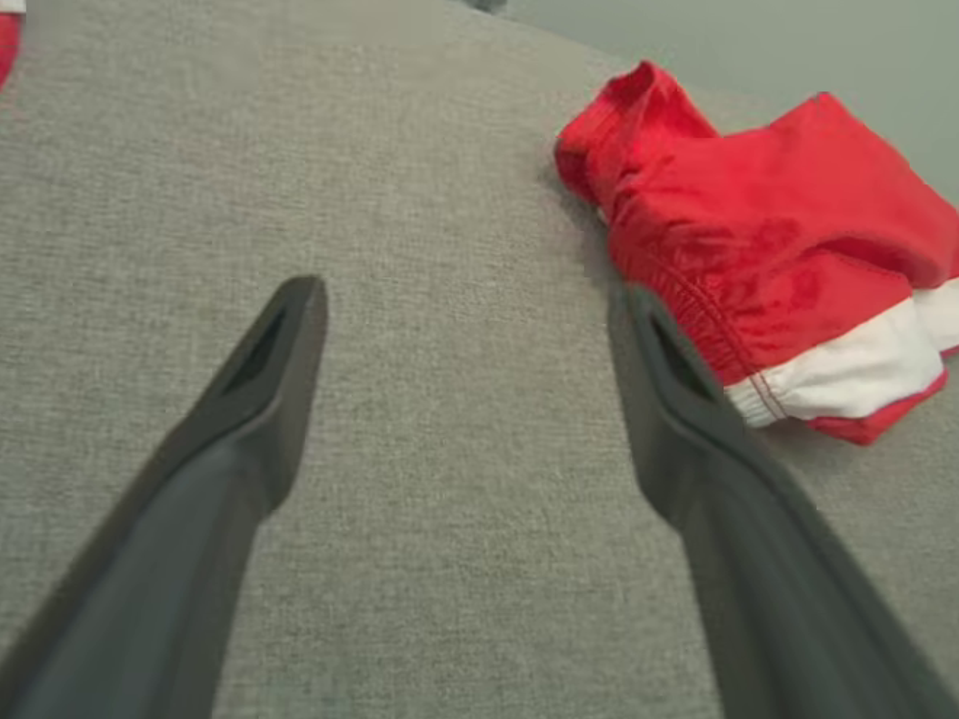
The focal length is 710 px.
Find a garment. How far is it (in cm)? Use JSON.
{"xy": [781, 247], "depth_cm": 24.6}
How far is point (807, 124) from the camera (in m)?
0.311
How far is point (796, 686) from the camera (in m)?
0.055
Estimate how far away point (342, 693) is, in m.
0.162
